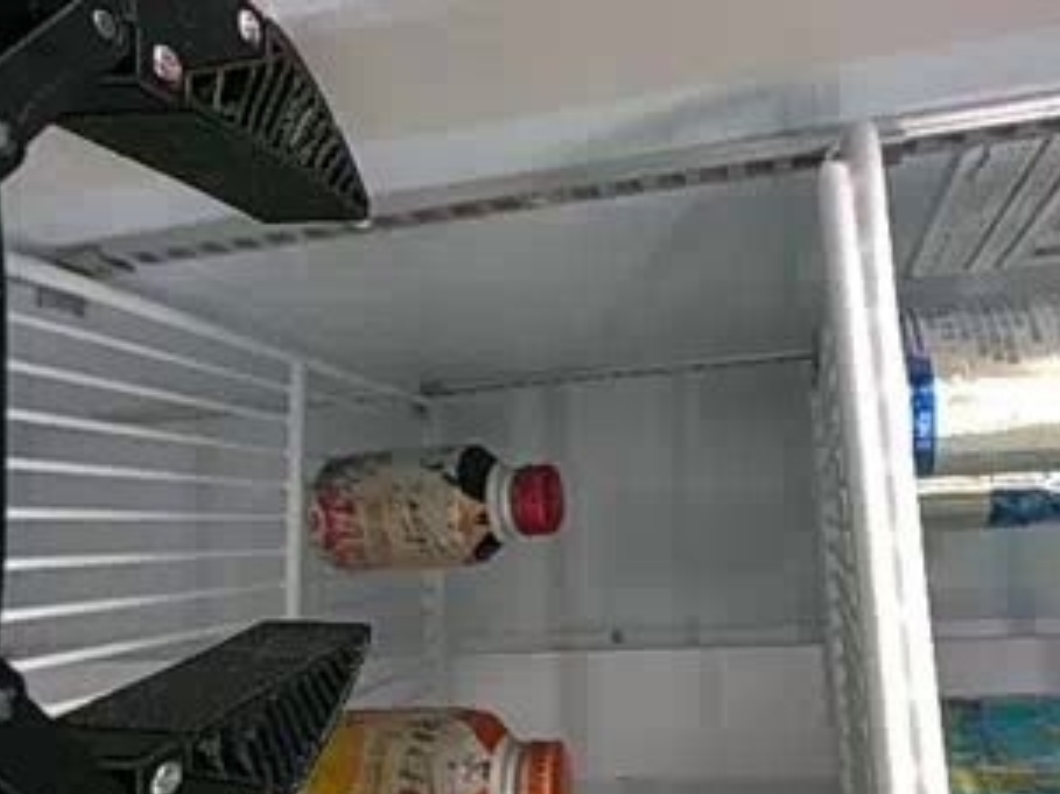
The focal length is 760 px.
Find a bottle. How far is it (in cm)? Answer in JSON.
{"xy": [414, 508], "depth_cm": 38.3}
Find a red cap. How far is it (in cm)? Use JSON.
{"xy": [540, 480], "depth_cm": 39.2}
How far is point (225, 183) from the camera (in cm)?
14.7
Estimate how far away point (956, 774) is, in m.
0.23
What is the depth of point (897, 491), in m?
0.17
